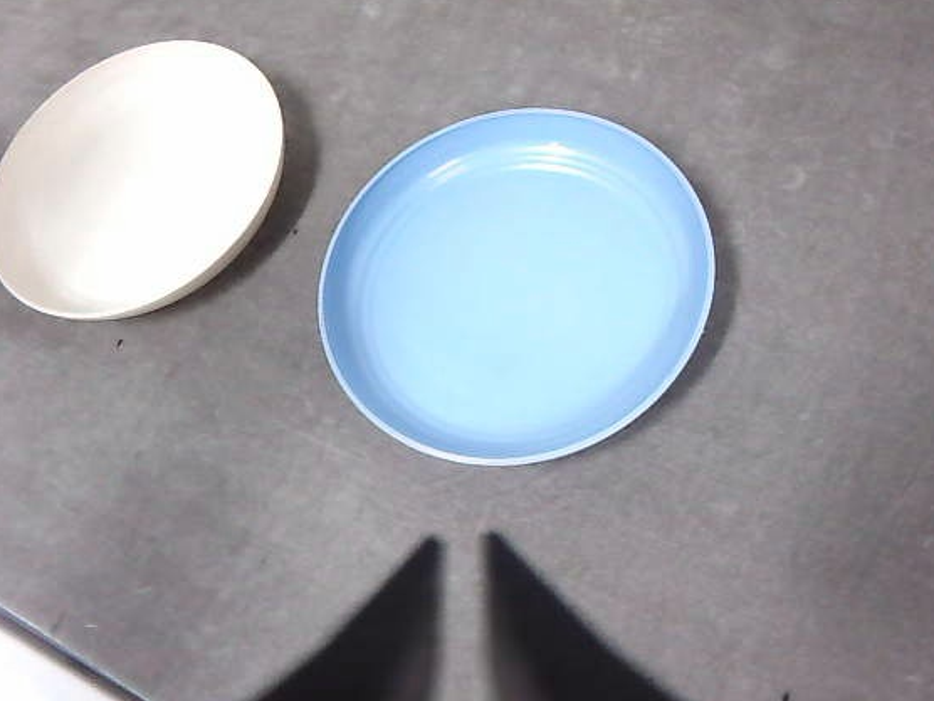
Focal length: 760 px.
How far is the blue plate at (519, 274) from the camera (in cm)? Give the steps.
Physical size ~ 19.8 cm
Edge pixels: (320, 286), (713, 286)
Size in the image = 713 - 320 = 393 px
Distance from the camera = focal length * physical size / size in the image = 760 * 19.8 / 393 = 38.3 cm
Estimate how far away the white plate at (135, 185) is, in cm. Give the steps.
Physical size ~ 20.0 cm
Edge pixels: (20, 298), (253, 65)
Size in the image = sqrt((253 - 20)**2 + (298 - 65)**2) = 330 px
Distance from the camera = focal length * physical size / size in the image = 760 * 20.0 / 330 = 46.1 cm
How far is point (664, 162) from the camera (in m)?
0.381
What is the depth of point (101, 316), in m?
0.435
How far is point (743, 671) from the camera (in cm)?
31.4
